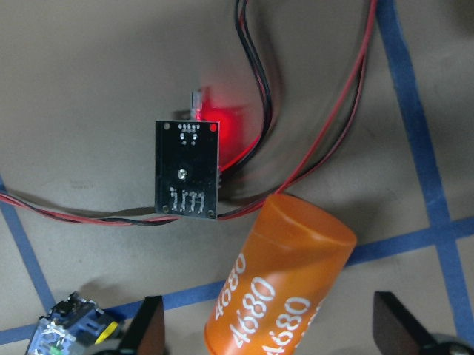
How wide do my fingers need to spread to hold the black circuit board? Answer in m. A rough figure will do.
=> About 0.03 meters.
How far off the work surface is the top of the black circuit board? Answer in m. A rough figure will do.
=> About 0.02 meters.
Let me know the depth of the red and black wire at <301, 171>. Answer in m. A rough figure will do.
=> About 0.19 meters.
